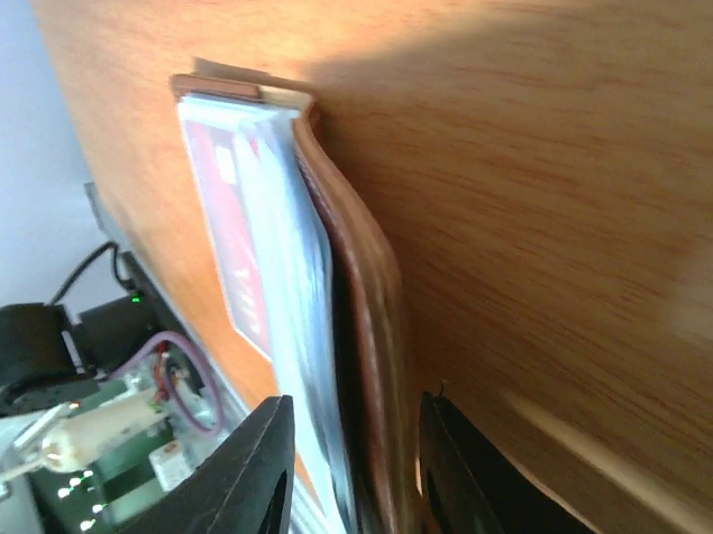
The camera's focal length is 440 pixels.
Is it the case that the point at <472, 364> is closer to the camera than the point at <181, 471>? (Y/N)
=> Y
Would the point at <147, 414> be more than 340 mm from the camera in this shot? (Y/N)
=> Y
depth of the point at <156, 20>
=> 169 mm
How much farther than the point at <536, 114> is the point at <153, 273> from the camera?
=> 352 mm
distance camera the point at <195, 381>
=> 376 mm
